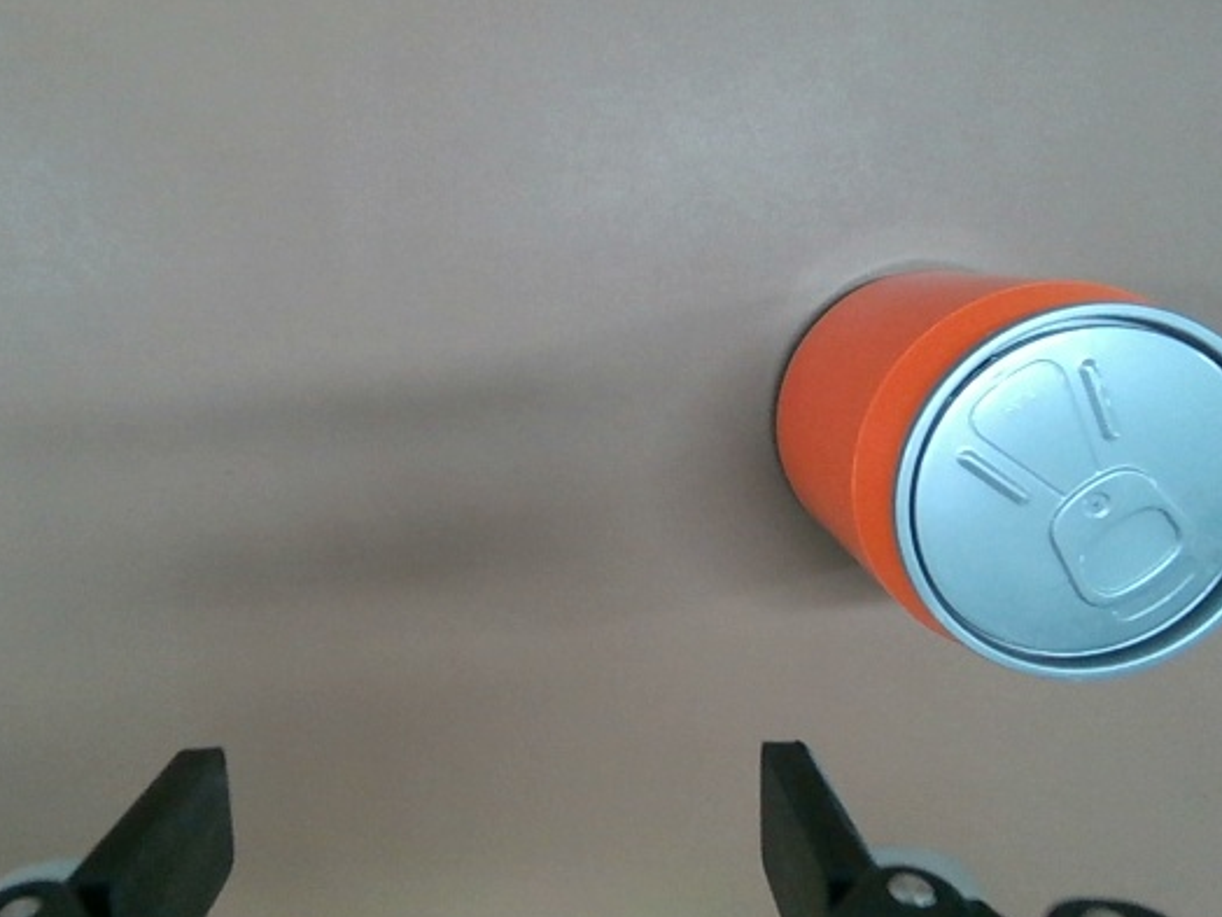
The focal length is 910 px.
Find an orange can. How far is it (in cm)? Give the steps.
Location: (1050, 460)
Edge pixels: (943, 633), (1116, 287)
Size in the image = √((1116 - 943)² + (633 - 287)²) = 387 px
Actual size ≈ 16.3 cm
Distance from the camera = focal length · actual size / size in the image = 910 · 16.3 / 387 = 38.3 cm
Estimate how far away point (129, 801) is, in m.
0.654
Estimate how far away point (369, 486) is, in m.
0.601
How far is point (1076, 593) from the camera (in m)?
0.389
